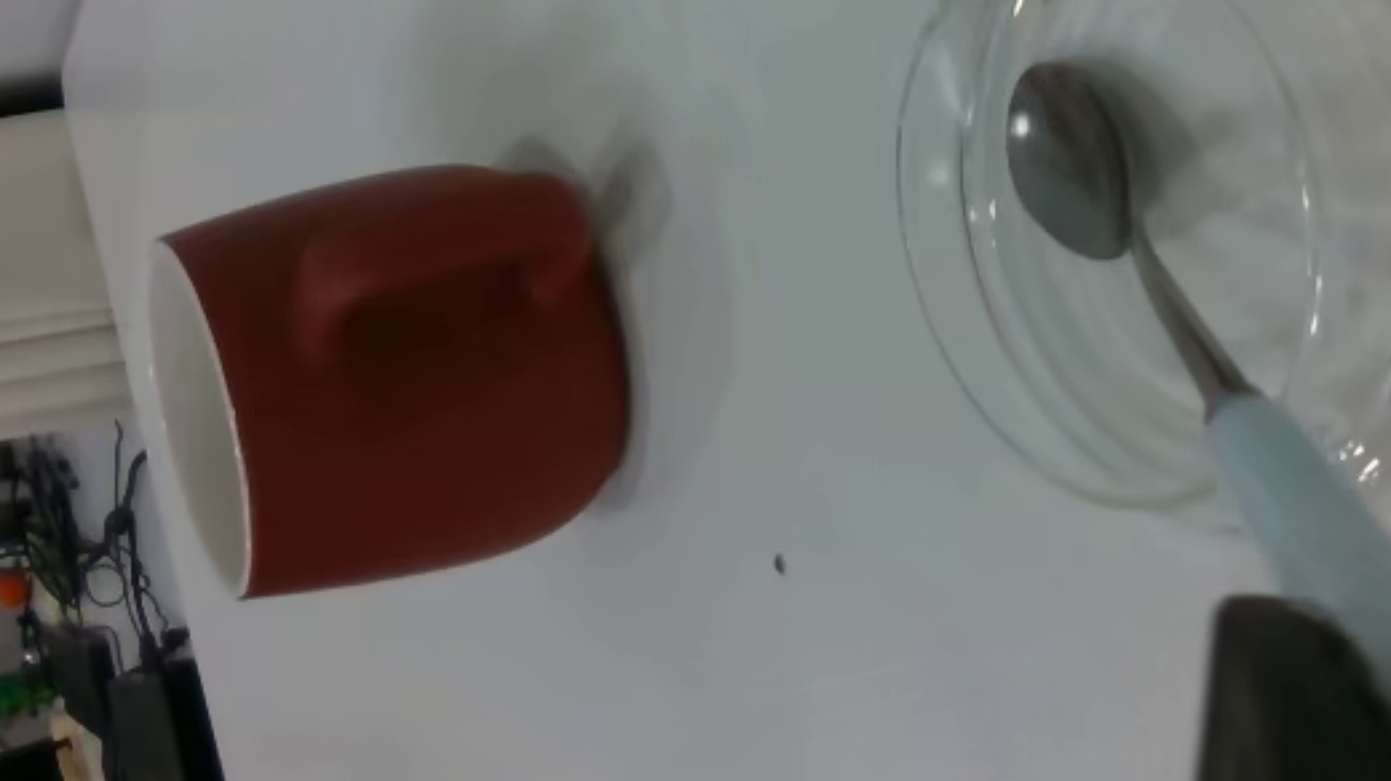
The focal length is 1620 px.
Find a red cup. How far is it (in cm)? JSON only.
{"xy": [391, 375], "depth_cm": 33.5}
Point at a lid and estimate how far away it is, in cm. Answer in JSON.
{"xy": [1378, 44], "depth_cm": 18.8}
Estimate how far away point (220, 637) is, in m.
0.833
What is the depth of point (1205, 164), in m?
0.213
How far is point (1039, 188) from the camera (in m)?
0.229
